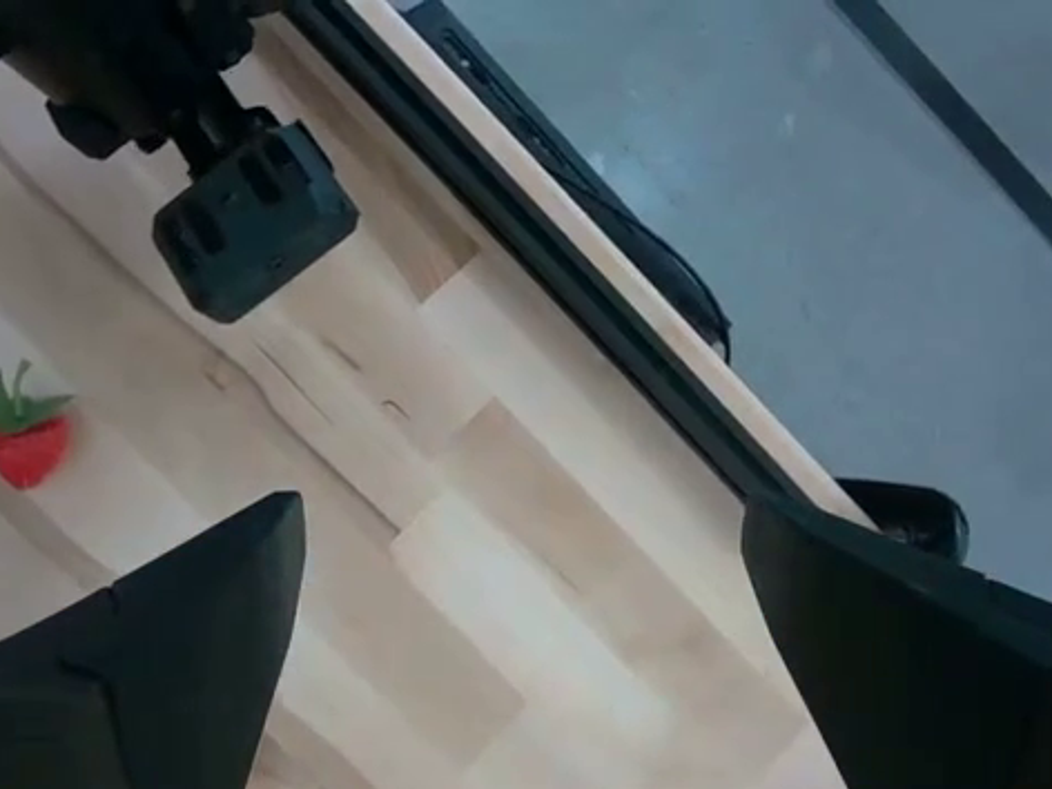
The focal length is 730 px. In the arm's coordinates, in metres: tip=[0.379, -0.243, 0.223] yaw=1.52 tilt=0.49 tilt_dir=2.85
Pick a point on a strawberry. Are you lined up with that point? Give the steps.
Strawberry: at (21, 437)
Spot straight below the gripper: (436, 496)
Error right in the picture ≈ -0.167 m
Error up in the picture ≈ 0.022 m
Picture right, in the arm's axes = (cos(yaw), sin(yaw)) = (cos(1.52), sin(1.52)) = (0.051, 0.999)
Picture up, in the arm's axes = (-sin(yaw), cos(yaw)) = (-0.999, 0.051)
Move = error right * picture right + error up * picture up = -0.167 * (0.051, 0.999) + 0.022 * (-0.999, 0.051) = (-0.030, -0.166) m
New position = tip + move = (0.379, -0.243) + (-0.030, -0.166) = (0.349, -0.409) m
Distance to move = sqrt((-0.030)^2 + (-0.166)^2) = 0.169 m
Lined up (within 0.02 m)? 0.169 >= 0.02, so no
